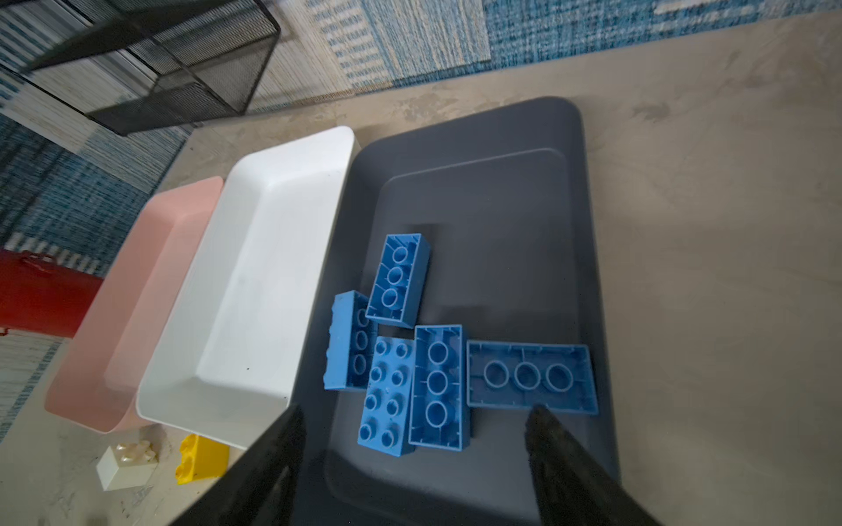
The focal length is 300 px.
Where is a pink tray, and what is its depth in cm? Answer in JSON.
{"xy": [92, 393], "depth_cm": 36.3}
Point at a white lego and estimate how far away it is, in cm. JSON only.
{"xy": [127, 464], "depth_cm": 26.3}
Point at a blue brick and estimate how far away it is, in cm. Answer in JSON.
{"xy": [384, 433], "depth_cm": 17.9}
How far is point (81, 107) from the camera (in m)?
0.50
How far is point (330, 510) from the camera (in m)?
0.19
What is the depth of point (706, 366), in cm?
15.3
